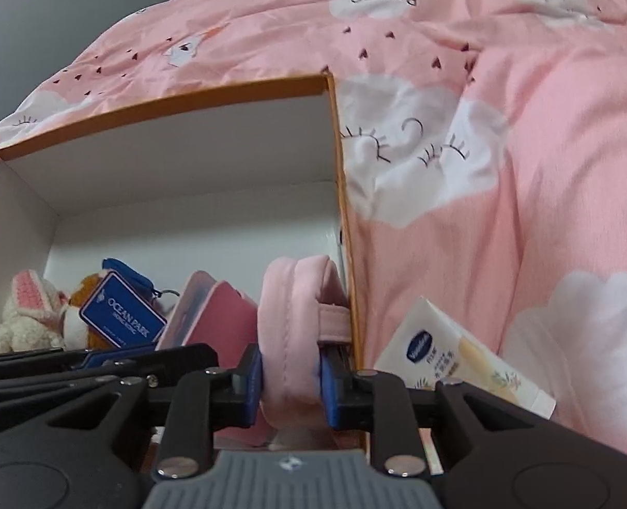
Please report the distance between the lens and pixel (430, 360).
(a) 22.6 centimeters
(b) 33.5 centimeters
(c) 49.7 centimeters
a

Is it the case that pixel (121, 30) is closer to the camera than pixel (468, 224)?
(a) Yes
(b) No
b

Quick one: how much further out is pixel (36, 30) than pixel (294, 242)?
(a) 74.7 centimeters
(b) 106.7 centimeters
a

